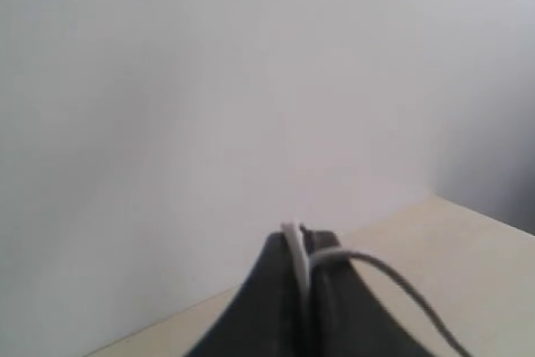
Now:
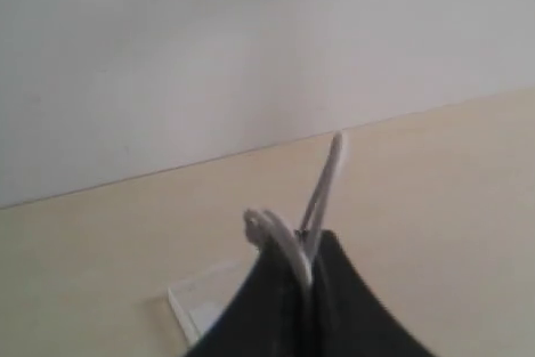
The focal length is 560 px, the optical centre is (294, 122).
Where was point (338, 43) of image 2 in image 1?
[198, 214]
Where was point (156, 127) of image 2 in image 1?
[22, 333]
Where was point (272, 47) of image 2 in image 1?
[134, 229]
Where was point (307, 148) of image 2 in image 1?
[185, 320]
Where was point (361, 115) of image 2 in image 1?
[233, 276]
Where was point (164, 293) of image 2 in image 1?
out of view
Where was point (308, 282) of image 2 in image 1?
on the gripper
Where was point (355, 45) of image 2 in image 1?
[215, 212]
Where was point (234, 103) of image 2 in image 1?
[103, 291]
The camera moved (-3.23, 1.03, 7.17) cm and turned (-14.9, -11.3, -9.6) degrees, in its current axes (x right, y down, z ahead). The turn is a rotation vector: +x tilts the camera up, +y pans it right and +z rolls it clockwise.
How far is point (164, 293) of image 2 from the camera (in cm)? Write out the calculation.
In image 1: out of view, so can't triangulate
Depth: about 52.1 cm
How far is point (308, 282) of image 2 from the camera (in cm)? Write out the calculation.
In image 1: it moves with the camera, so can't triangulate
Depth: about 9.6 cm
